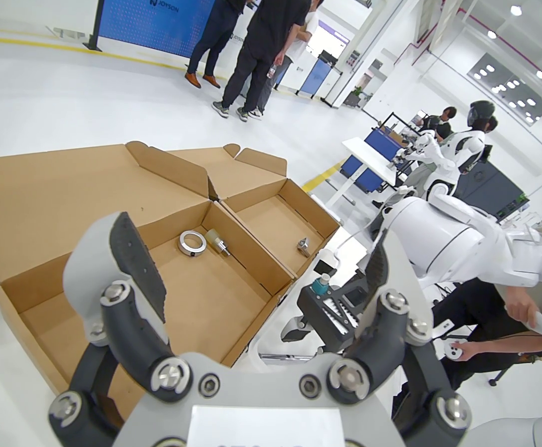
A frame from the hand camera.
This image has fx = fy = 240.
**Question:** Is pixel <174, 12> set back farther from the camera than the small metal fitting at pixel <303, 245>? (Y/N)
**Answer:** Y

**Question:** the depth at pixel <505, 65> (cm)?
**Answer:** 482.0 cm

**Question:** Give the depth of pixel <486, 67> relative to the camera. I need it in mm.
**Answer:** 5035 mm

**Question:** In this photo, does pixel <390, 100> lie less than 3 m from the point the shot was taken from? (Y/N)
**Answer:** N

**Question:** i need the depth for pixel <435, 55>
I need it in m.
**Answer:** 5.404 m

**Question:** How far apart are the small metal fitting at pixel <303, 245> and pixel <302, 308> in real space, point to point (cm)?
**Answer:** 33.6 cm

